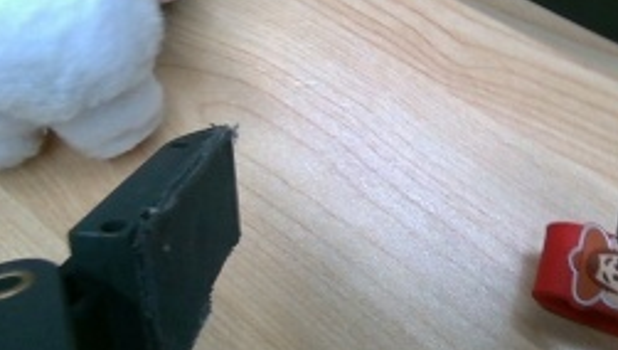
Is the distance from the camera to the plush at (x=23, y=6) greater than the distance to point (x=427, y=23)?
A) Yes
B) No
B)
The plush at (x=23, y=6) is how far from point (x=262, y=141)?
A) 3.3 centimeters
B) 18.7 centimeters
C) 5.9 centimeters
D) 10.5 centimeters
C)
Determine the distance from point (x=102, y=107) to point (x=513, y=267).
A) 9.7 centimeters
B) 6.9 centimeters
A)
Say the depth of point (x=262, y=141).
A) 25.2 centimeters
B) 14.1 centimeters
B)
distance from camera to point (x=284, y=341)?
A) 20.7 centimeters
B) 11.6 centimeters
B)
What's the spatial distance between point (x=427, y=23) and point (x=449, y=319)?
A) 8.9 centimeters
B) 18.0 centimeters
A)
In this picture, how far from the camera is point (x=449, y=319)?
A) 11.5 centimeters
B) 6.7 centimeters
A)
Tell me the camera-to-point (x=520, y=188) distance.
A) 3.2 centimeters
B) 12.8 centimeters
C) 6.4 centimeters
B)
